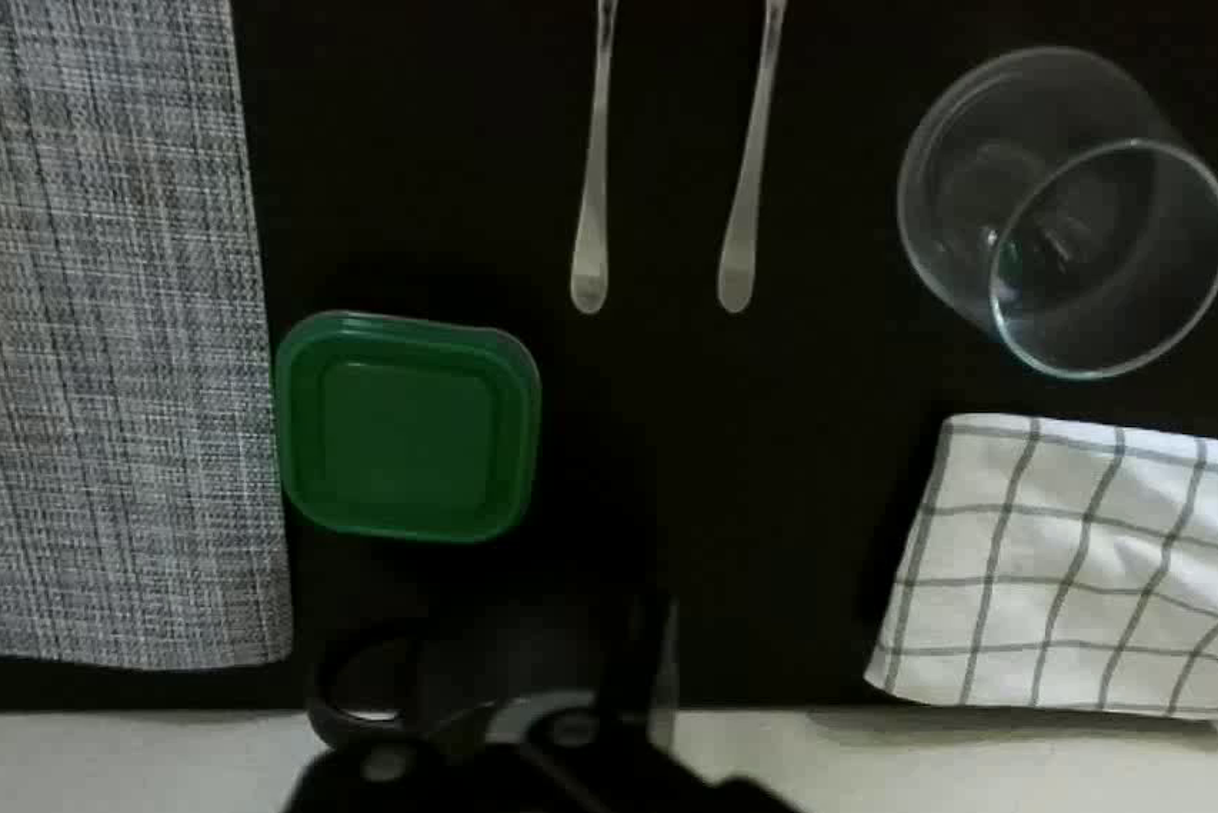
### Would a 50 mm slot accommodate the squarish green-lidded plastic container widthwise?
no

